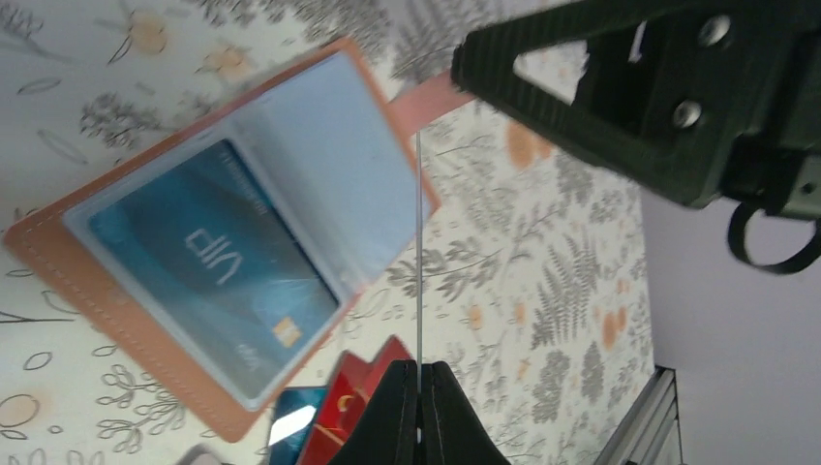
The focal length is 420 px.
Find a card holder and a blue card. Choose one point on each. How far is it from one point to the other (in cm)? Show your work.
Card holder: pixel (334, 179), depth: about 18.8 cm
Blue card: pixel (192, 232), depth: about 14.4 cm
Offset in the image plane: about 4.7 cm
Depth offset = 18.8 - 14.4 = 4.4 cm
Total distance = sqrt(offset in the image plane^2 + depth offset^2) = sqrt(4.7^2 + 4.4^2) = 6.4 cm
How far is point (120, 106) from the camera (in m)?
0.139
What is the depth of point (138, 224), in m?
0.132
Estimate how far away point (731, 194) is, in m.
0.129
